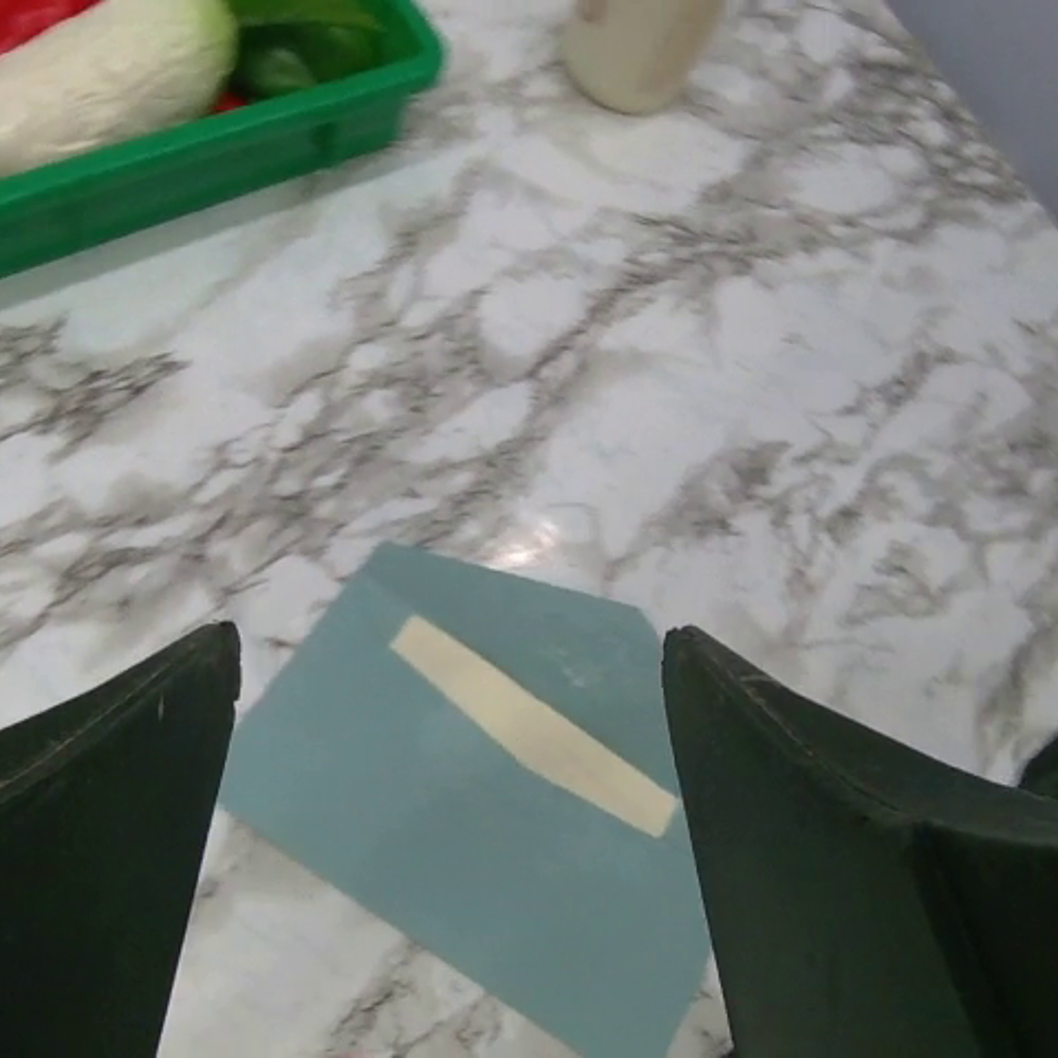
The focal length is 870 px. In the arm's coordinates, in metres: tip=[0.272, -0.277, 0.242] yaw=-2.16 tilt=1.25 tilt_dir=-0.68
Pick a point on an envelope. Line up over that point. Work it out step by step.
Envelope: pixel (452, 754)
Where the gripper would land: (330, 775)
Gap right in the picture ≈ 0.051 m
Gap up in the picture ≈ 0.010 m
Picture right, in the arm's axes = (cos(yaw), sin(yaw)) = (cos(-2.16), sin(-2.16)) = (-0.556, -0.831)
Picture up, in the arm's axes = (-sin(yaw), cos(yaw)) = (0.831, -0.556)
Move = gap right · picture right + gap up · picture up = 0.051 · (-0.556, -0.831) + 0.010 · (0.831, -0.556) = (-0.020, -0.048) m
Goal = tip + move = (0.272, -0.277) + (-0.020, -0.048) = (0.252, -0.325) m
Distance to move = √((-0.020)² + (-0.048)²) = 0.052 m
Lined up already (within 0.02 m)? 0.052 ≥ 0.02, so no
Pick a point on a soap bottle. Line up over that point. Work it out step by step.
Soap bottle: pixel (629, 54)
Where the gripper would land: (330, 775)
Gap right in the picture ≈ 0.131 m
Gap up in the picture ≈ 0.378 m
Picture right, in the arm's axes = (cos(yaw), sin(yaw)) = (cos(-2.16), sin(-2.16)) = (-0.556, -0.831)
Picture up, in the arm's axes = (-sin(yaw), cos(yaw)) = (0.831, -0.556)
Move = gap right · picture right + gap up · picture up = 0.131 · (-0.556, -0.831) + 0.378 · (0.831, -0.556) = (0.241, -0.319) m
Goal = tip + move = (0.272, -0.277) + (0.241, -0.319) = (0.513, -0.596) m
Distance to move = √(0.241² + (-0.319)²) = 0.400 m
Lined up already (within 0.02 m)? 0.400 ≥ 0.02, so no
